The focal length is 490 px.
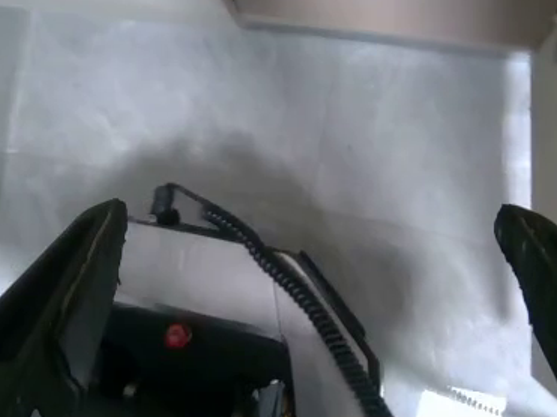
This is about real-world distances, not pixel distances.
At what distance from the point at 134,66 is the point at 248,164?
0.873 feet

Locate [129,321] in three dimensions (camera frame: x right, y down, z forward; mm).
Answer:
(-173, 131, 565)

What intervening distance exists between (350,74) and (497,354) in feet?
1.547

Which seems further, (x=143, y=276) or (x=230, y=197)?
(x=230, y=197)

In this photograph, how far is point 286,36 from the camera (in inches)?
31.23

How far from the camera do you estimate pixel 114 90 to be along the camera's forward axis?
0.854 m

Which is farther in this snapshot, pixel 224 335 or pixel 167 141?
pixel 167 141

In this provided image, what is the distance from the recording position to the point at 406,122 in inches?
29.28

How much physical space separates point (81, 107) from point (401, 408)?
72.7 cm

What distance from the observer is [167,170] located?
82.6cm

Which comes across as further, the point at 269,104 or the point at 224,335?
the point at 269,104

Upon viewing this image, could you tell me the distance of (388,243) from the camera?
0.739m

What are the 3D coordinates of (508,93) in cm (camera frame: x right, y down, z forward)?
(33.1, -16.6, 71.6)

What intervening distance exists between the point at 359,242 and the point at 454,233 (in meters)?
0.138

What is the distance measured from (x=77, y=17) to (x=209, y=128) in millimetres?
318

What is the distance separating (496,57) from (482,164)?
0.514 ft

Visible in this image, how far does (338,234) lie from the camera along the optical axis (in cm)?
75.6

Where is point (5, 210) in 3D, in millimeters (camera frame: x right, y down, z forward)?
(-500, 4, 895)

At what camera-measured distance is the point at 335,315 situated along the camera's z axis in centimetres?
51.6

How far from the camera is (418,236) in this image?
0.730m

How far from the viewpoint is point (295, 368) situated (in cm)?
51.8
